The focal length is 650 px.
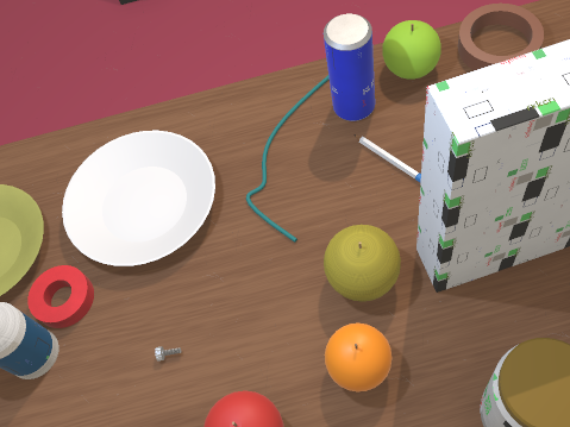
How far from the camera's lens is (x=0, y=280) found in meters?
0.762

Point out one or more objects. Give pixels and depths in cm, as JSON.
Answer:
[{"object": "plate", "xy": [138, 198], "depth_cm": 79.3}]

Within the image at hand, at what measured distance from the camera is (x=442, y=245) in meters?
0.588

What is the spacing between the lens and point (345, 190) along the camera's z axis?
75.9 cm

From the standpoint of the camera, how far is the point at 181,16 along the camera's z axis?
2.090 meters

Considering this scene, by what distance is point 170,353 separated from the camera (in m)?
0.687

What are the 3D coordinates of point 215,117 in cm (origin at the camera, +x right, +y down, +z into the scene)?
(-8.8, -12.4, 84.0)

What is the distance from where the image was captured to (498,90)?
45.9 centimetres

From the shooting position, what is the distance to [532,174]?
0.515m

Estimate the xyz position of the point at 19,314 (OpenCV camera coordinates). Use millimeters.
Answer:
(-261, 100, 652)

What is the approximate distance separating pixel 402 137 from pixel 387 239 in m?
0.181

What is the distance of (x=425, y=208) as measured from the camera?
1.982 ft
